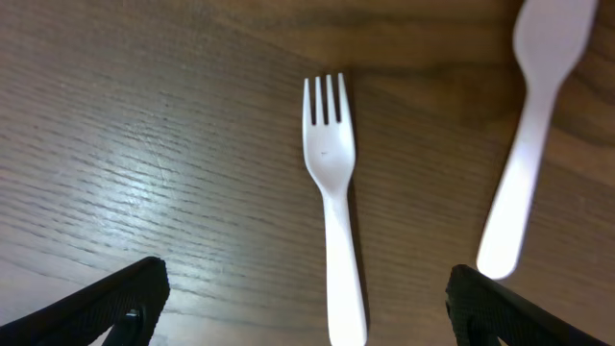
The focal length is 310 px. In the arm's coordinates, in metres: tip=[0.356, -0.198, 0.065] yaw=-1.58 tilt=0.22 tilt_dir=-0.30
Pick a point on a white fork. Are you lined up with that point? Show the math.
White fork: pixel (330, 155)
Going straight down, the gripper lands at: (296, 205)
Error right in the image ≈ 0.017 m
Error up in the image ≈ 0.028 m
Image right, in the arm's axes = (cos(yaw), sin(yaw)) = (cos(-1.58), sin(-1.58)) = (-0.009, -1.000)
Image up, in the arm's axes = (-sin(yaw), cos(yaw)) = (1.000, -0.009)
Move = error right * image right + error up * image up = 0.017 * (-0.009, -1.000) + 0.028 * (1.000, -0.009) = (0.028, -0.017) m
Goal = tip + move = (0.356, -0.198) + (0.028, -0.017) = (0.384, -0.215) m
Distance to move = sqrt(0.028^2 + (-0.017)^2) = 0.033 m
Lined up (within 0.02 m)? 0.033 >= 0.02, so no
